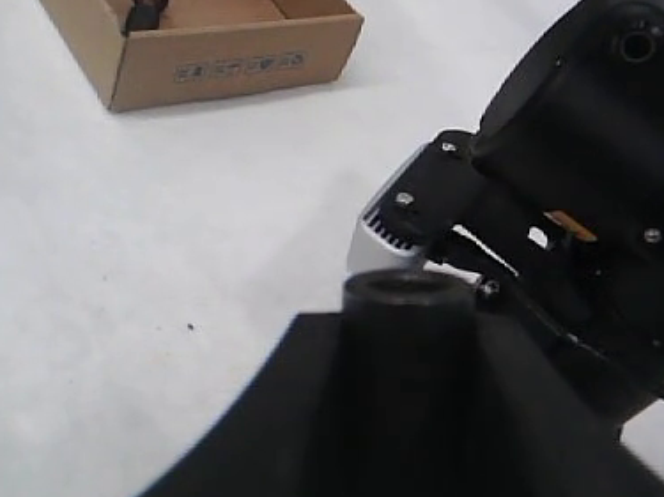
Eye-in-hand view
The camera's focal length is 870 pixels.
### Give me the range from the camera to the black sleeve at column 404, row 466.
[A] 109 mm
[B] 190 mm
A

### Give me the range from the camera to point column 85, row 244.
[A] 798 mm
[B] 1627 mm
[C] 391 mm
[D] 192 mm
C

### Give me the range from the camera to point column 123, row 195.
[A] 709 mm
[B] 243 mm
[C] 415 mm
C

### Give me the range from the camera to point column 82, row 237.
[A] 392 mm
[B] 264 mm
A

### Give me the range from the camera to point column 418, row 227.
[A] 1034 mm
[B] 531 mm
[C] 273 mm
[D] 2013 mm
C

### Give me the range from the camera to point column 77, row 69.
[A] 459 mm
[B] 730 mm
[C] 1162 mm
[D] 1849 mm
A

